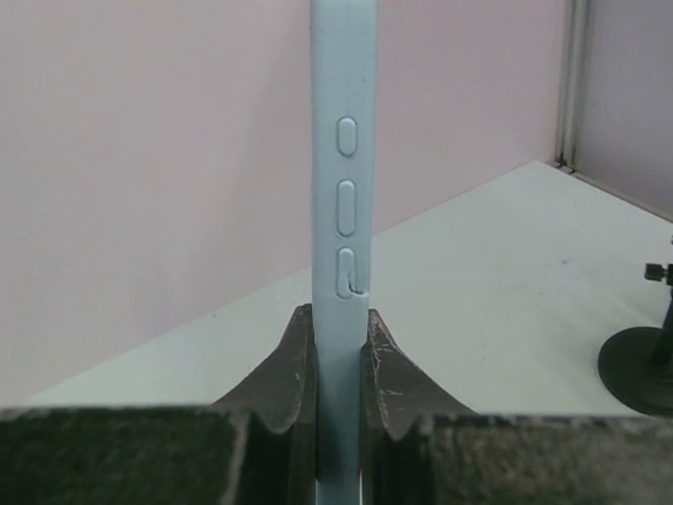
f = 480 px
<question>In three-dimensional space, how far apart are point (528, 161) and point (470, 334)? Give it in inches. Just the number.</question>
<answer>17.0</answer>
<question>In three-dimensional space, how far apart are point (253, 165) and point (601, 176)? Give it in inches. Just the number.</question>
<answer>24.4</answer>
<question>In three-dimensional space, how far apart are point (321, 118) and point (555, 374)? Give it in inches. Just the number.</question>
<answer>21.2</answer>
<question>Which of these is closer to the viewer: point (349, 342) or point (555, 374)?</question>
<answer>point (349, 342)</answer>
